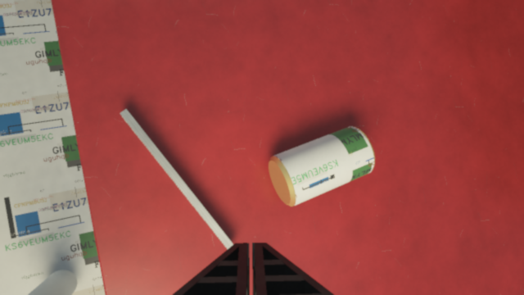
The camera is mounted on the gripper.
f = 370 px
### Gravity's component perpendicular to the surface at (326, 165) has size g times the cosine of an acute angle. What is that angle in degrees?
approx. 1 deg

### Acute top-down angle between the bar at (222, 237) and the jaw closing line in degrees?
approx. 52 deg

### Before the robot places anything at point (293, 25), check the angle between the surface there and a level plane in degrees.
approx. 0 deg

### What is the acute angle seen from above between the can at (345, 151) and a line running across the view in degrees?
approx. 21 deg

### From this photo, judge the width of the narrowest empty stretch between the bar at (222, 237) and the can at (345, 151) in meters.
approx. 0.080 metres

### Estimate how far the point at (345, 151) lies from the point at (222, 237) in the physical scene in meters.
approx. 0.181 metres

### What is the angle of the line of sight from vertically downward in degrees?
approx. 16 deg

